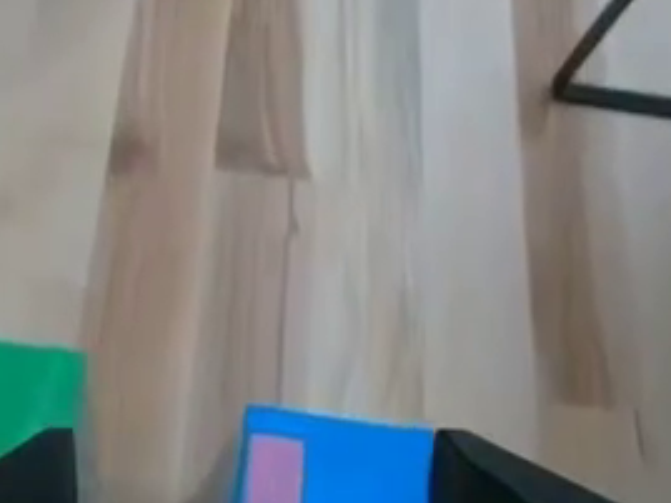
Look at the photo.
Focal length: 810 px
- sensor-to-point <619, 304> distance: 352 mm
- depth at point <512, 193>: 366 mm
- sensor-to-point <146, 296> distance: 303 mm
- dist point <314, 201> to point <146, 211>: 69 mm
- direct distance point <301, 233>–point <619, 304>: 132 mm
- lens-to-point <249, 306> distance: 311 mm
